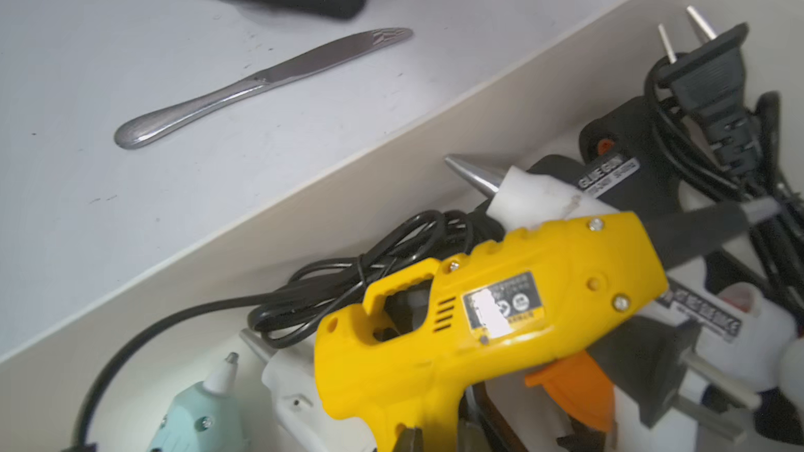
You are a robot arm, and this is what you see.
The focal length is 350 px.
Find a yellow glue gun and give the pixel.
[514, 304]
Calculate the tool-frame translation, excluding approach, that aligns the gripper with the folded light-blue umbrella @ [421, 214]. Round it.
I'd need a view that shows the folded light-blue umbrella, and this one doesn't.
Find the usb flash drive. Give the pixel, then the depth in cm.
I can't answer that: there isn't a usb flash drive in the photo.
